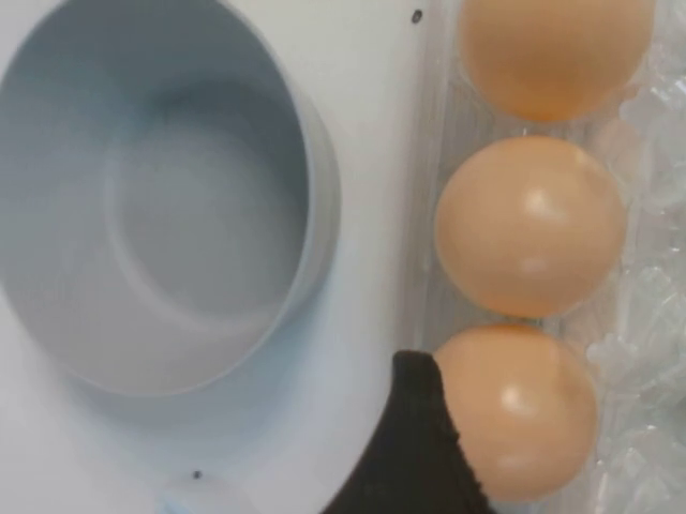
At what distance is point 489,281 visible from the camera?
163 mm

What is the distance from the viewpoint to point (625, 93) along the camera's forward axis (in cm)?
19.3

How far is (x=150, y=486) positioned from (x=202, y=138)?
14.9cm

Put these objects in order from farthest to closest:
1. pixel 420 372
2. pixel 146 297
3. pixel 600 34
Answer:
1. pixel 146 297
2. pixel 600 34
3. pixel 420 372

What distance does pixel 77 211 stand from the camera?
25.9 cm

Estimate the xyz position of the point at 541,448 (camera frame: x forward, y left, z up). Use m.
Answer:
(0.160, -0.048, -0.045)

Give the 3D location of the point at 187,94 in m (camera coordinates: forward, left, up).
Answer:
(0.254, 0.062, 0.066)

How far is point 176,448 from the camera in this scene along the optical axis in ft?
0.900

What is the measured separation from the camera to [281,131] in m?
0.241

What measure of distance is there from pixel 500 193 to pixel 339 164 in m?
0.090

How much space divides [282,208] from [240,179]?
0.86 inches

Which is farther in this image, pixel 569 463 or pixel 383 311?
pixel 383 311

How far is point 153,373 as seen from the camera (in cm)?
23.6

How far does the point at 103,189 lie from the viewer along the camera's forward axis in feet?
0.879

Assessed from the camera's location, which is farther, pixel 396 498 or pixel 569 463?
pixel 569 463

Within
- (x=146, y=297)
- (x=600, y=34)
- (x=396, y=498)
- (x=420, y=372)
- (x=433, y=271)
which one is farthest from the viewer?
(x=146, y=297)

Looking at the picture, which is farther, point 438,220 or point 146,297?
point 146,297

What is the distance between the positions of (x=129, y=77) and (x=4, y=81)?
1.64 inches

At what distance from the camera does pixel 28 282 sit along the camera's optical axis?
23.9cm

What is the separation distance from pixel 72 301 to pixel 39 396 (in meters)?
0.087

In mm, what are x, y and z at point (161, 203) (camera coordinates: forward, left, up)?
(268, 75, 24)

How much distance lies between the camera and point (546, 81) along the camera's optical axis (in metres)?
0.160

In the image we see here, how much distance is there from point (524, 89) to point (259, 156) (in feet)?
0.373
